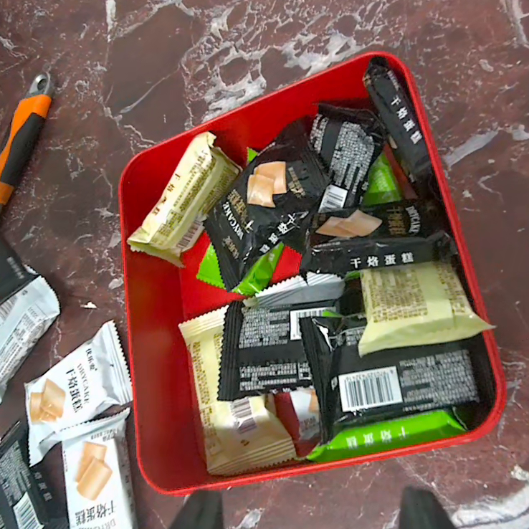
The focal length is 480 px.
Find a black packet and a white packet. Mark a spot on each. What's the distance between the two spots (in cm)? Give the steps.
Black packet: pixel (25, 505), depth ≈ 32.3 cm
White packet: pixel (87, 383), depth ≈ 32.9 cm
Difference in the image plane ≈ 8.4 cm
Depth difference = 32.9 - 32.3 = 0.6 cm
Straight-line distance = sqrt(difference in the image plane^2 + depth difference^2) = sqrt(8.4^2 + 0.6^2) = 8.4 cm
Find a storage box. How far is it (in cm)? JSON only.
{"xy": [163, 293], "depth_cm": 31.1}
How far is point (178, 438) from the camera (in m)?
0.284
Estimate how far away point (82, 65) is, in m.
0.427
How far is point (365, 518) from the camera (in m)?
0.260
